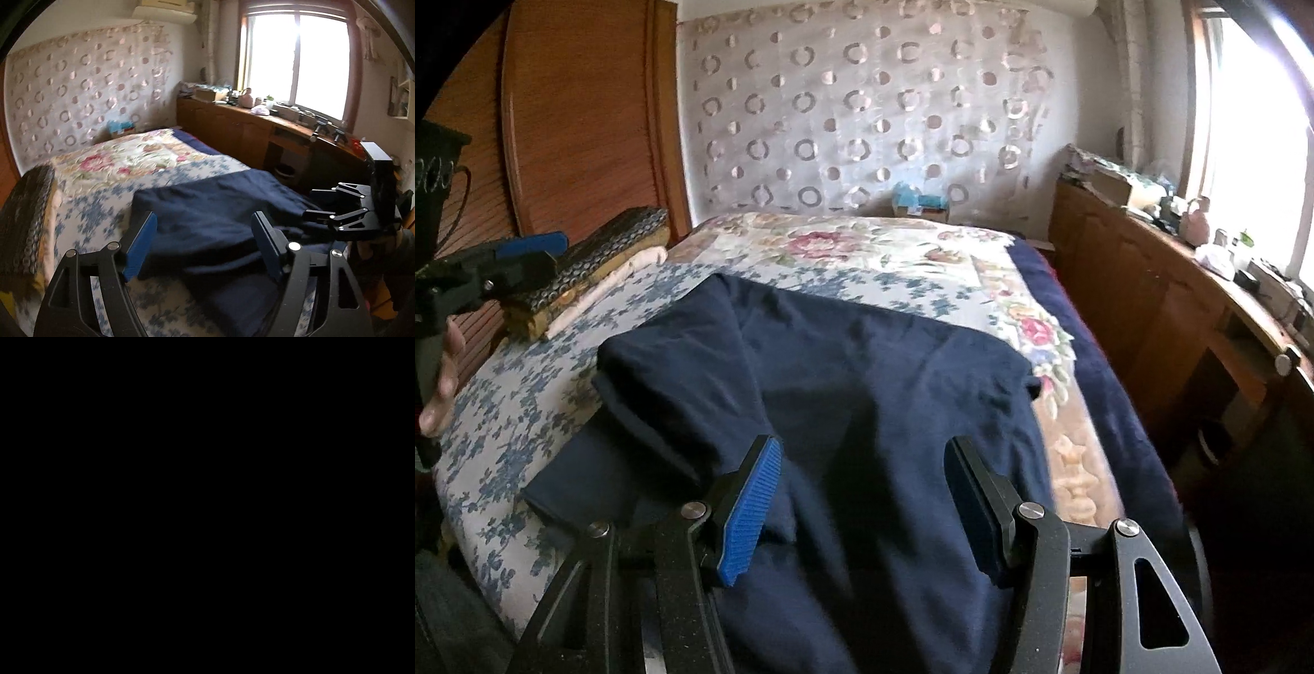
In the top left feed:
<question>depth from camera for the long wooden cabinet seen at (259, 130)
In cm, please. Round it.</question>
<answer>That's 137 centimetres.</answer>
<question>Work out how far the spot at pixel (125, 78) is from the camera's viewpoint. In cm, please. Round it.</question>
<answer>About 149 centimetres from the camera.</answer>
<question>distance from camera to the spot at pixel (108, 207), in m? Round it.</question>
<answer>It's roughly 0.29 metres from the lens.</answer>
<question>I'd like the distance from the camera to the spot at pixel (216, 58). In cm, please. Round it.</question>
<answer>176 centimetres.</answer>
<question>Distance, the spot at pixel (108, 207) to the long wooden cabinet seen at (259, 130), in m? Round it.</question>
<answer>About 1.37 metres.</answer>
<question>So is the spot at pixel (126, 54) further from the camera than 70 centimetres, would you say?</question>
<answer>Yes.</answer>
